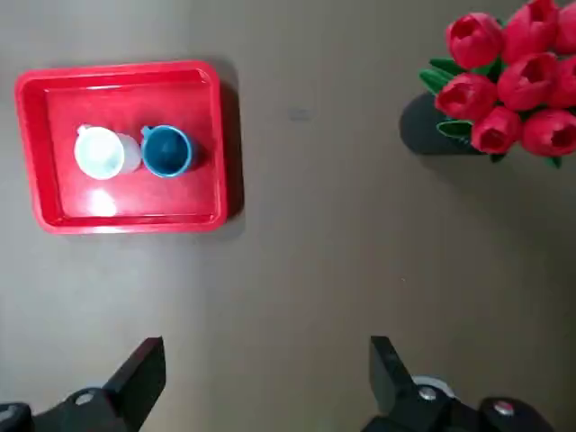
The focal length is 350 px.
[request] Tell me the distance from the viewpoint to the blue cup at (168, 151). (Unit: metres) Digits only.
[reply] 0.566
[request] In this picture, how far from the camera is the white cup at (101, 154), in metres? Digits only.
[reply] 0.542
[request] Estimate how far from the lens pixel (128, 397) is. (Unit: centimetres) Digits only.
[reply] 10.8
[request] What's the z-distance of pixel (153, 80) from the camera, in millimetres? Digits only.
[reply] 554
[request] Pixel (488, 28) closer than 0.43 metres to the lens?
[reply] Yes.
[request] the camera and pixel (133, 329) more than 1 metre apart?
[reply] No.
